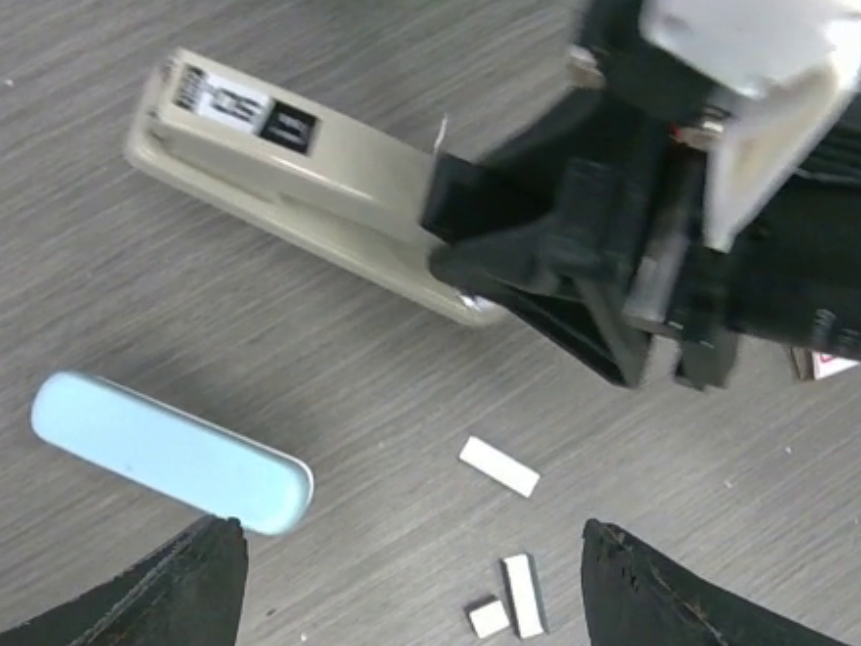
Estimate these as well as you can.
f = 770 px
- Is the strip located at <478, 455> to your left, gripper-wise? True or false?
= false
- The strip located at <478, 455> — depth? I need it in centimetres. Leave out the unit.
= 33.6
